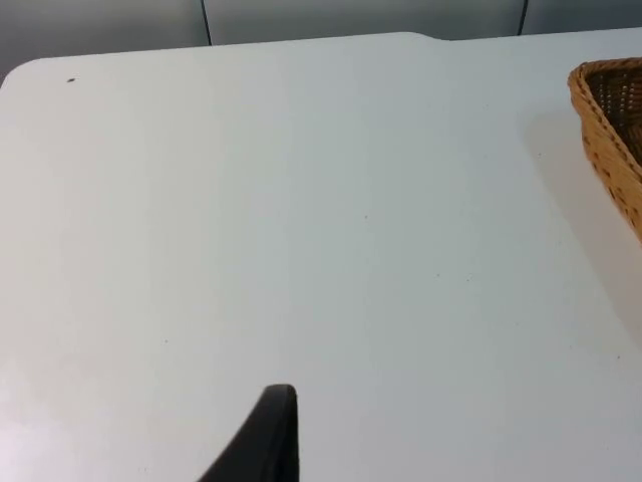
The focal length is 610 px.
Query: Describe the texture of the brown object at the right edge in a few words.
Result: Woven, like wicker
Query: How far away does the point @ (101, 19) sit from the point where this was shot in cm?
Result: 78.9 cm
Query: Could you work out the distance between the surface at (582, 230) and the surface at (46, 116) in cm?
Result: 55.5 cm
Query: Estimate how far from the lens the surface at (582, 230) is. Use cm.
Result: 52.8 cm
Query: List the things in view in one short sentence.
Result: A brown wicker basket sits at the right edge of a white table, with a black gripper finger at the bottom and a grey surface behind.
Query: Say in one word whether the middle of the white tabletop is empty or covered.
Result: Empty
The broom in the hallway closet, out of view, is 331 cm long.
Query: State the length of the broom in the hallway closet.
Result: 331 cm
